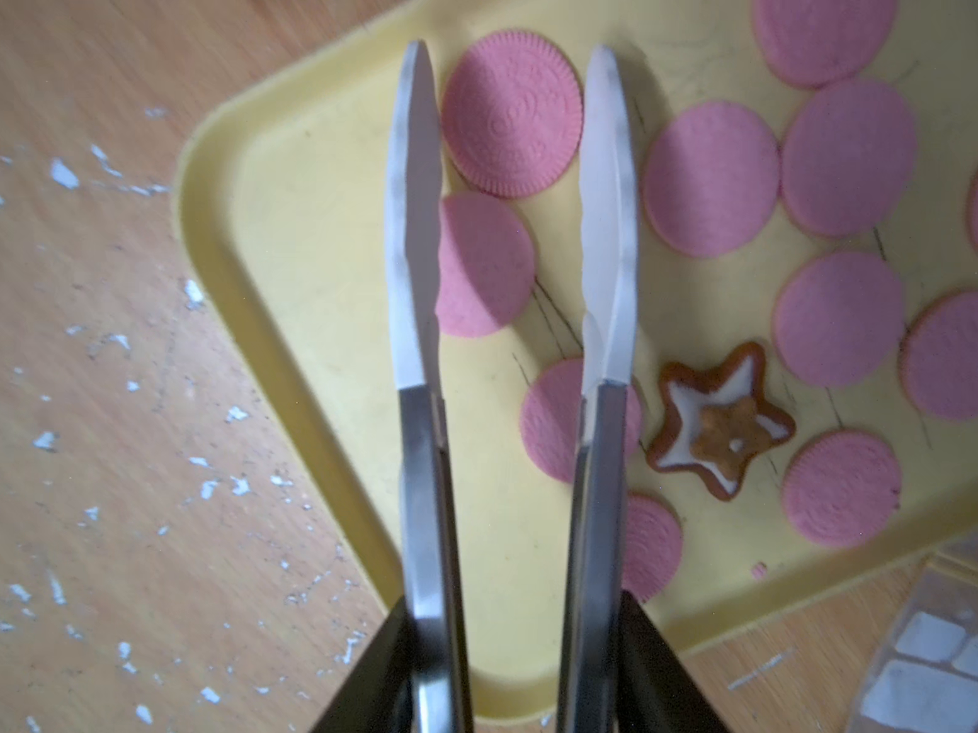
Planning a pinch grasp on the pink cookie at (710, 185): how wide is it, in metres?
approx. 0.044 m
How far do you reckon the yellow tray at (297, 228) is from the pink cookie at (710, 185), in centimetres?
approx. 13.3 cm
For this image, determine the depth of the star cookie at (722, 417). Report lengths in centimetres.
approx. 13.5 cm
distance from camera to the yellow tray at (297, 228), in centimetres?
approx. 13.6 cm
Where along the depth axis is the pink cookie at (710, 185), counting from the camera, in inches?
approx. 5.3 in
